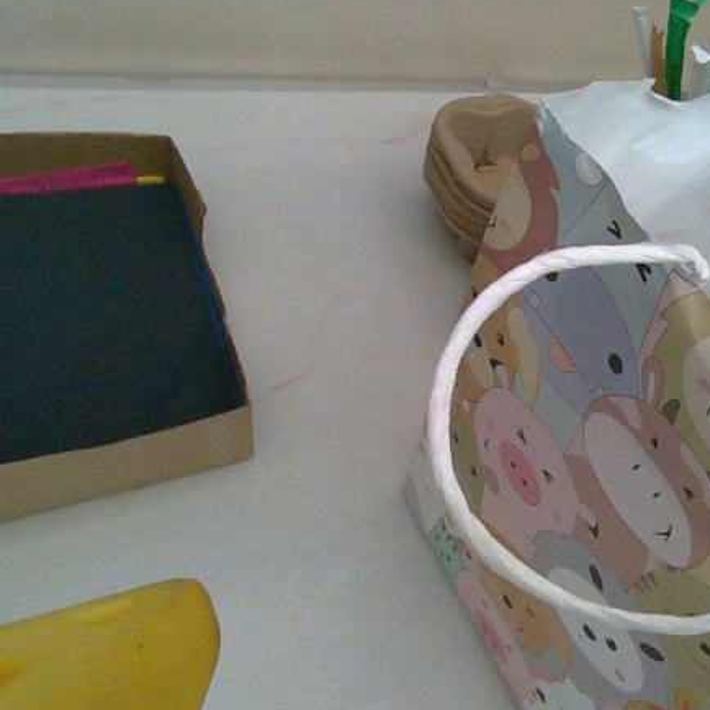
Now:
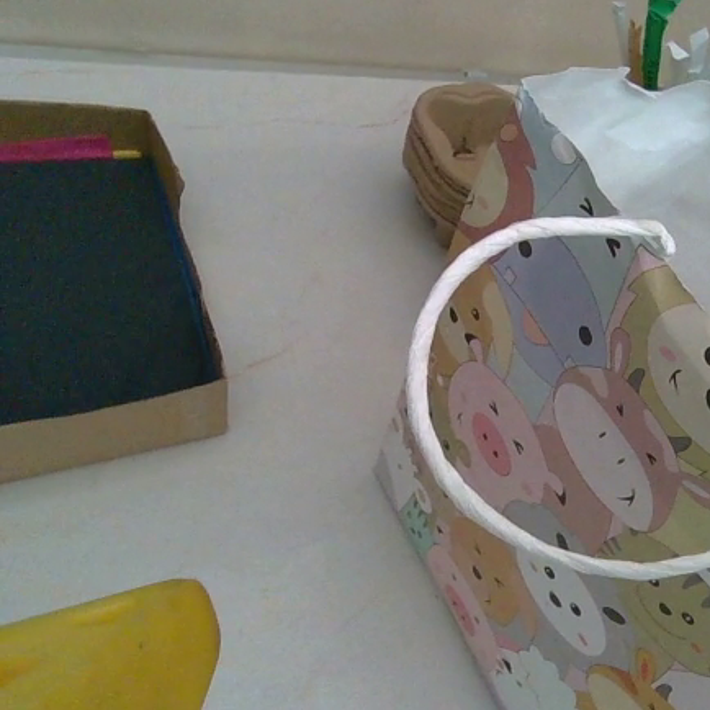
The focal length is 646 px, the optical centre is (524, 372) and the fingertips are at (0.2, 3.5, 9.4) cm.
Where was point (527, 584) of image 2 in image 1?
[559, 616]
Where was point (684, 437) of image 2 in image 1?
out of view
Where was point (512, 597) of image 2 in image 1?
[545, 628]
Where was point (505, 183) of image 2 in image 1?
[528, 205]
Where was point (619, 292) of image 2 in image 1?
[650, 319]
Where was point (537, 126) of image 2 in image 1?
[560, 146]
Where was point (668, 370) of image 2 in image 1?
[705, 402]
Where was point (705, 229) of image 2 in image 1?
out of view
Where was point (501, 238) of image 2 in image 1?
[525, 271]
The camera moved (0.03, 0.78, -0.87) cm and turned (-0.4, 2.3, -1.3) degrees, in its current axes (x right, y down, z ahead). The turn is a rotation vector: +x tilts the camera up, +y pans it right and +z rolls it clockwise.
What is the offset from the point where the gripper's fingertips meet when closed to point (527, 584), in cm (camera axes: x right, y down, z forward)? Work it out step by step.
Same point in image 1: (559, 616)
Lens distortion: small
With the camera's turn undone = (559, 616) rotated by (0.4, -2.3, 1.3) degrees = (528, 611)
Disparity in y = 611 - 584 = 27 px
Pixels from centre = 611 - 372 = 239 px
Depth = (focal length × move down - pixels from centre × move ahead) / disparity = (646 × 0.78 - 239 × (-0.87)) / 27 = (503.88 - (-207.93)) / 27 = 711.81 / 27 = 26.4 cm
Right of the camera = (x - centre x) × depth / focal length = (527 - 524) × 26.4 / 646 = 0.1 cm
Down from the camera = (y - centre y) × depth / focal length = (584 - 372) × 26.4 / 646 = 8.7 cm
From the fingertips = (right, down, depth) - fingertips = (0.1, 8.7, 26.4) - (0.2, 3.5, 9.4) = (-0.1, 5.2, 17.0) cm
Between the fingers? no
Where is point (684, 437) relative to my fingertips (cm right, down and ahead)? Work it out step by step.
Same point in image 1: out of view, so can't triangulate
Estimated depth ≈ 17.1 cm
Right of the camera = (x - centre x) × depth / focal length = (684 - 524) × 17.1 / 646 = 4.2 cm
Down from the camera = (y - centre y) × depth / focal length = (437 - 372) × 17.1 / 646 = 1.7 cm
From the fingertips = (right, down, depth) - fingertips = (4.2, 1.7, 17.1) - (0.2, 3.5, 9.4) = (4.0, -1.8, 7.7) cm
Between the fingers? no
